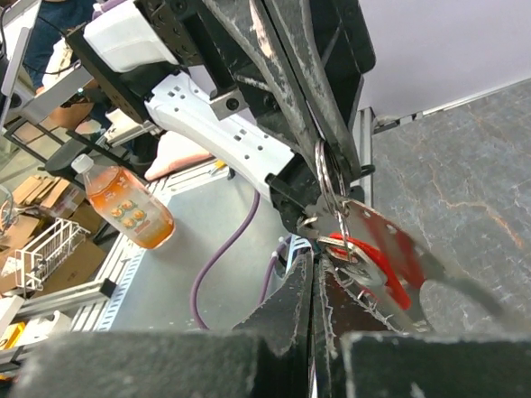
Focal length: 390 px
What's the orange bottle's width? roughly 8.3 cm
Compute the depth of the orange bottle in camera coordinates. roughly 66.4 cm
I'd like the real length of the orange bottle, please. roughly 20.1 cm
